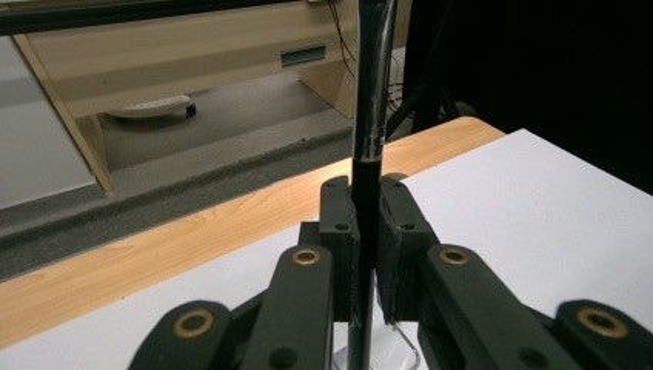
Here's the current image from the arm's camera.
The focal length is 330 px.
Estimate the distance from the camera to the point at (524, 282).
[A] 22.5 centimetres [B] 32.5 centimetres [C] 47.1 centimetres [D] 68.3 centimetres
B
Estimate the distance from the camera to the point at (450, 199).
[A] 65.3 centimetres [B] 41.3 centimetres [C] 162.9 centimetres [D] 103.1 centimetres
B
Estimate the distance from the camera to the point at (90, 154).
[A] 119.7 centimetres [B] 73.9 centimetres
A
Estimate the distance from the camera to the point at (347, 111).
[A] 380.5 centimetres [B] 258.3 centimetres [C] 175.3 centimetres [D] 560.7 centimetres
C
